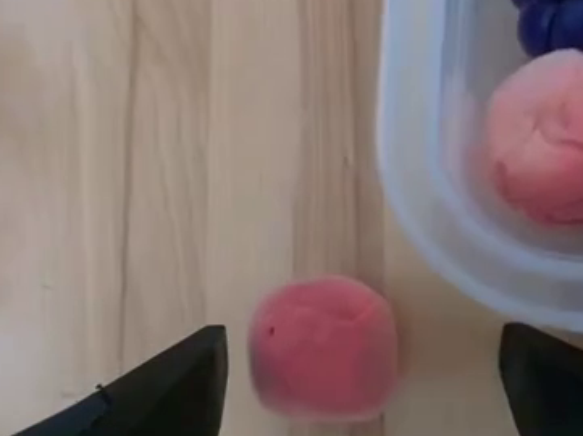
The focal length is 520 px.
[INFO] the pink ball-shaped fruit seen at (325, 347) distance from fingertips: 11 millimeters
